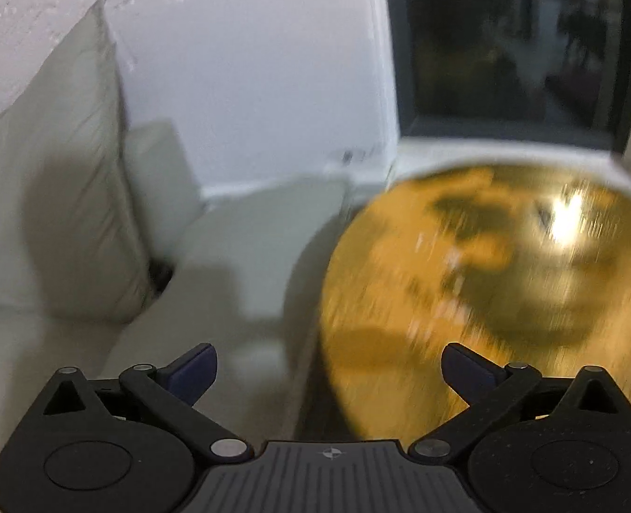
Prompt: Does point x=358, y=258 appear closer to the camera than point x=363, y=401 in this picture? Answer yes or no.
Response: no

Prompt: Any idea how far point x=287, y=40 is from point x=358, y=258 in centimetres? A rough figure will do. Use a full sentence.
Response: Point x=287, y=40 and point x=358, y=258 are 34 centimeters apart.

Prompt: What distance is point x=459, y=119 from the camera at in centimetres? A rough figure will do. Use a full sentence.
Response: The distance between the camera and point x=459, y=119 comes out to 56 centimeters.

Prompt: From where the camera stands, is point x=386, y=233 or point x=197, y=299 closer? Use a full sentence.
Response: Comparing how far point x=386, y=233 and point x=197, y=299 are from the camera, the nearer is point x=386, y=233.

Prompt: Is point x=287, y=40 less than 66 centimeters from the camera? Answer yes or no.
Response: yes

